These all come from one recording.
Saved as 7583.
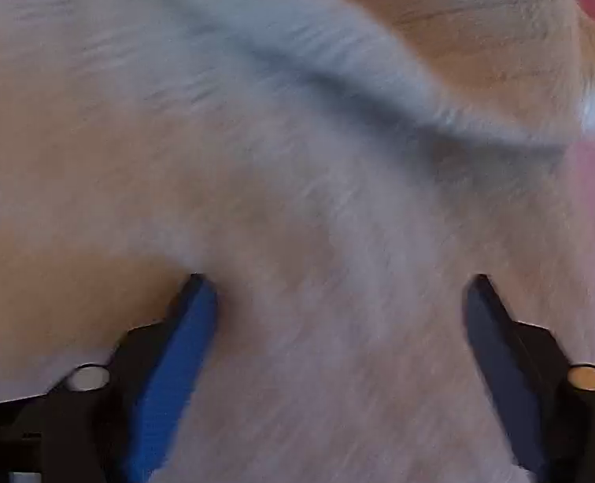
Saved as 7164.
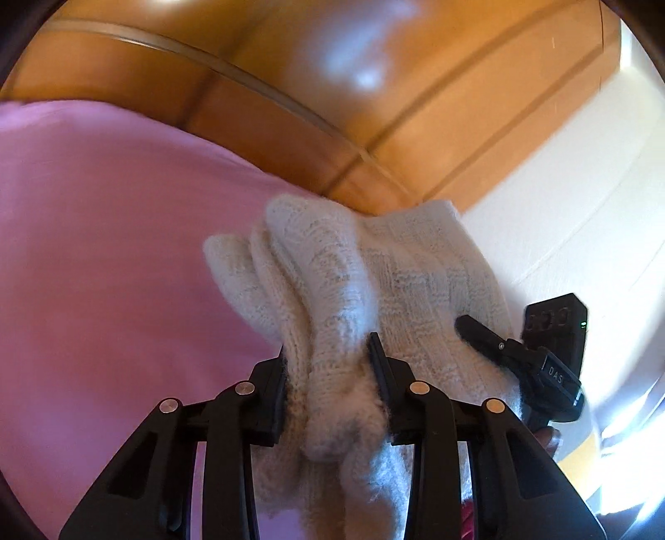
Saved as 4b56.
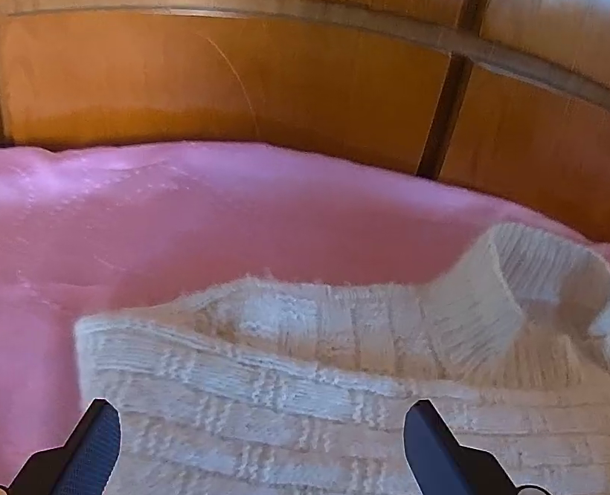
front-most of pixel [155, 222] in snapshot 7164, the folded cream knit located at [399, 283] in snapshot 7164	the folded cream knit located at [399, 283] in snapshot 7164
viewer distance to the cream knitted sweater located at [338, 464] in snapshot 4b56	15.1 cm
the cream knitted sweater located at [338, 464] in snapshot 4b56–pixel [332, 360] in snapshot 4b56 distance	5.5 cm
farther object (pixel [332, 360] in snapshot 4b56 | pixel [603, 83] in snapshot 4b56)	pixel [603, 83] in snapshot 4b56
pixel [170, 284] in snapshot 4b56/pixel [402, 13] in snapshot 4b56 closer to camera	pixel [170, 284] in snapshot 4b56
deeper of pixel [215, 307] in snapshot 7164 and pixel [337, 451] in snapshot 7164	pixel [215, 307] in snapshot 7164
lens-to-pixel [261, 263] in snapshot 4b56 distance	26.3 cm
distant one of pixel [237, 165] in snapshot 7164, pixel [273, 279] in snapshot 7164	pixel [237, 165] in snapshot 7164
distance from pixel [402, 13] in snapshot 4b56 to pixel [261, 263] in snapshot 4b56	22.2 cm
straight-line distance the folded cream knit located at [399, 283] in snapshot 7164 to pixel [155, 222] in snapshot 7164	23.9 cm
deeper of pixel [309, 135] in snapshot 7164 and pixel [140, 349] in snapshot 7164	pixel [309, 135] in snapshot 7164
